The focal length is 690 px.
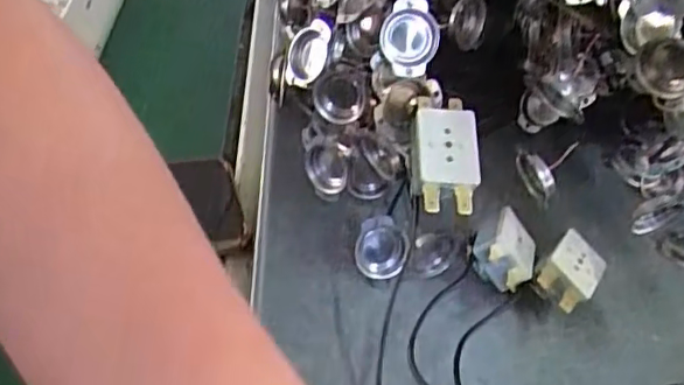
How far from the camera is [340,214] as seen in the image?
382 mm

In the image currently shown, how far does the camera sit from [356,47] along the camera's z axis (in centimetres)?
41.6

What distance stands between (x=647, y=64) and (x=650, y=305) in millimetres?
144

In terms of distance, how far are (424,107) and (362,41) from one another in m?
0.10

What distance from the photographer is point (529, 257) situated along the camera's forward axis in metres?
0.36

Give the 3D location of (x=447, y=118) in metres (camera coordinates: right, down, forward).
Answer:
(0.050, -0.035, 0.329)

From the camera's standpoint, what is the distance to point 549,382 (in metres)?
0.33

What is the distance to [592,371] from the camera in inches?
13.38

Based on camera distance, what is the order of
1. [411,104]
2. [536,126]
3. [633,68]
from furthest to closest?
[536,126] → [411,104] → [633,68]

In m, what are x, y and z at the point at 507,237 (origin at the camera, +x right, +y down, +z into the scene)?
(0.083, 0.023, 0.346)

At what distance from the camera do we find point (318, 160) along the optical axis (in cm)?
38.4

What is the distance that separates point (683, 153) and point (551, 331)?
14.3 centimetres

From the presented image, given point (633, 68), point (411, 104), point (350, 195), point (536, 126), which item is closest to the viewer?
point (633, 68)

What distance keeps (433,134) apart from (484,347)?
0.354ft

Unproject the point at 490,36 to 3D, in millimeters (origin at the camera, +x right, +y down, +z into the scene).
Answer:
(91, -95, 420)

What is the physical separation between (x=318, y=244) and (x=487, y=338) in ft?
0.32

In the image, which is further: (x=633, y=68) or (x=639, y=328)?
(x=639, y=328)

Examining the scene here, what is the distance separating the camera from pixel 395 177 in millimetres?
382

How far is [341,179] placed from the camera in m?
0.38

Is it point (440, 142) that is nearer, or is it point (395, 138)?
point (440, 142)

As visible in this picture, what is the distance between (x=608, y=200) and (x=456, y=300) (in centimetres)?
13.5

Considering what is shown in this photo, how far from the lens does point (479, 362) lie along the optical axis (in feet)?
1.08
